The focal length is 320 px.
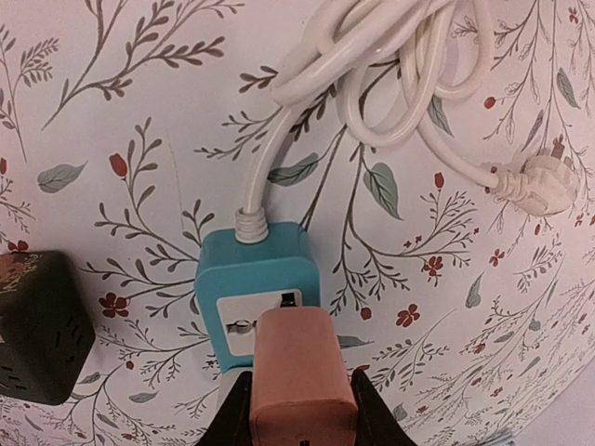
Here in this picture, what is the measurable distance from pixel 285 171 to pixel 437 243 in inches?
3.59

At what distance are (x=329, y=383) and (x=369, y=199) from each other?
3.64 inches

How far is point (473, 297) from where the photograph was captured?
0.602 feet

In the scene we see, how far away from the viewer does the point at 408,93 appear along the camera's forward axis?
0.12 m

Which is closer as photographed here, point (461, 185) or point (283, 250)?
point (283, 250)

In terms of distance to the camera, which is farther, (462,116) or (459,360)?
(459,360)

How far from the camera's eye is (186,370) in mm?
172

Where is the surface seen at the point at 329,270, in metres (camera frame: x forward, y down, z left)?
(0.156, 0.025, -0.015)

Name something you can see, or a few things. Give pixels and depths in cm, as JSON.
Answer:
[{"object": "white plug", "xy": [539, 181], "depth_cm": 12.8}]

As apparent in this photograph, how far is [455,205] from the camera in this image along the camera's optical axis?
0.501ft

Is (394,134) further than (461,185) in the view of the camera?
No

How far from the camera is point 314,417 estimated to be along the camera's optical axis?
6.5 centimetres

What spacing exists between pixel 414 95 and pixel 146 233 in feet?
0.44

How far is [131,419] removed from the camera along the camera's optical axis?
0.19 metres

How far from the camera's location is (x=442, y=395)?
229 millimetres

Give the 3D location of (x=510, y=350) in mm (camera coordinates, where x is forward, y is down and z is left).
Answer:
(223, 116, -189)

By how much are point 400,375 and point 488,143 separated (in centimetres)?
16.6

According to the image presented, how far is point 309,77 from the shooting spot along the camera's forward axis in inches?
3.41
